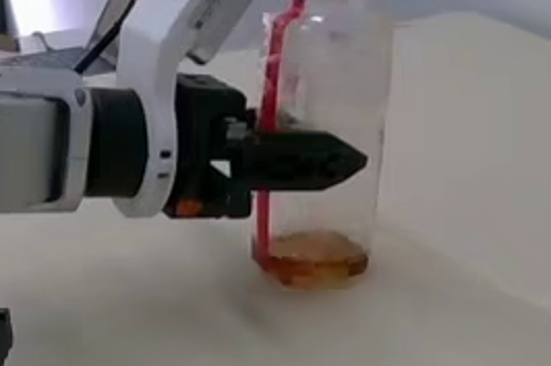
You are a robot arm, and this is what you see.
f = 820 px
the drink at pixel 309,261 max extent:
6 centimetres
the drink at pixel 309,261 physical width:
3 centimetres
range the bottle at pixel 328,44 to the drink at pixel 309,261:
11 centimetres
